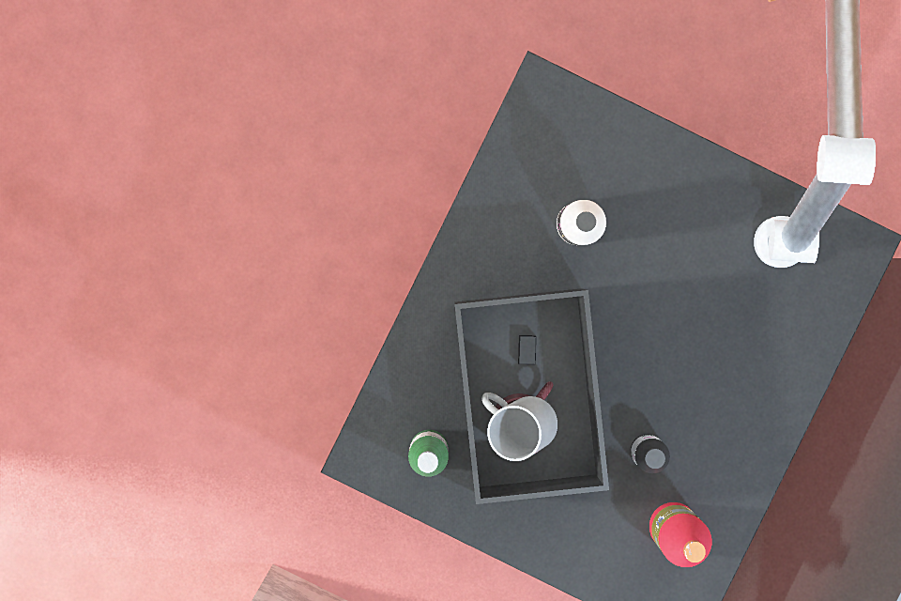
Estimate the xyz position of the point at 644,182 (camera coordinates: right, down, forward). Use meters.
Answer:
(0.303, -0.184, 3.415)

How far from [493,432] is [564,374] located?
21.1 centimetres

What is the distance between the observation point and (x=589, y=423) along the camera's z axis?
11.219 ft

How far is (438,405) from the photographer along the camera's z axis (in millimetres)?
3422

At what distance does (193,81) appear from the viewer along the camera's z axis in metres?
4.026

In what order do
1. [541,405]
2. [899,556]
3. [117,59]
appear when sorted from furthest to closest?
[117,59] > [541,405] > [899,556]

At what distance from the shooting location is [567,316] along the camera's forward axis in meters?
3.416

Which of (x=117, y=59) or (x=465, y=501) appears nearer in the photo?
(x=465, y=501)

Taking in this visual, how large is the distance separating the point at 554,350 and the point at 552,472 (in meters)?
0.191

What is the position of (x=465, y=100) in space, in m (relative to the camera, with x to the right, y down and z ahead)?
(0.027, -0.370, 4.027)

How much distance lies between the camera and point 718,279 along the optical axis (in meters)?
3.418

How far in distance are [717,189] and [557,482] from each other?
0.523 metres

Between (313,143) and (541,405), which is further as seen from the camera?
(313,143)

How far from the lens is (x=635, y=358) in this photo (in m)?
3.420

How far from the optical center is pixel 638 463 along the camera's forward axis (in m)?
3.324

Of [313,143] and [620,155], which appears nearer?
[620,155]

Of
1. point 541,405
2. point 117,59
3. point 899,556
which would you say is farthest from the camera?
point 117,59

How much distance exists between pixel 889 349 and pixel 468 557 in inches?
35.53

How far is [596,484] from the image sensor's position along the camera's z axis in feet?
10.779

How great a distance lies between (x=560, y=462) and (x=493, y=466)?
0.106m

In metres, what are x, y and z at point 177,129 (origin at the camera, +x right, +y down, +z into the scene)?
(-0.503, -0.316, 4.027)

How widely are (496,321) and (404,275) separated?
25.25 inches

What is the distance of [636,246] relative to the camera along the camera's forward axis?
341.7 centimetres
